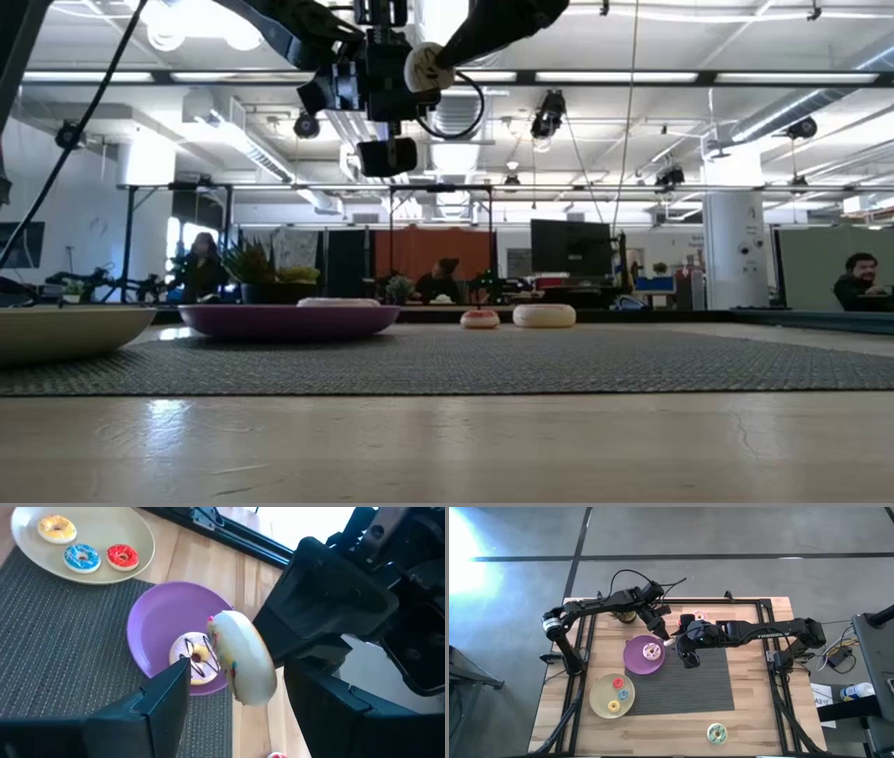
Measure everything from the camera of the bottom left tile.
Question: Range to the white-sprinkled donut at (243, 665)? In millimeters, please. Return JSON.
Answer: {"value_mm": 109}

Question: Q: in the gripper's own frame, how should the end effector translate to align with the white-sprinkled donut at (243, 665)? In millimeters, please. Return JSON. Count right and up as positive.
Answer: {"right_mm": 0, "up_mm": 2}

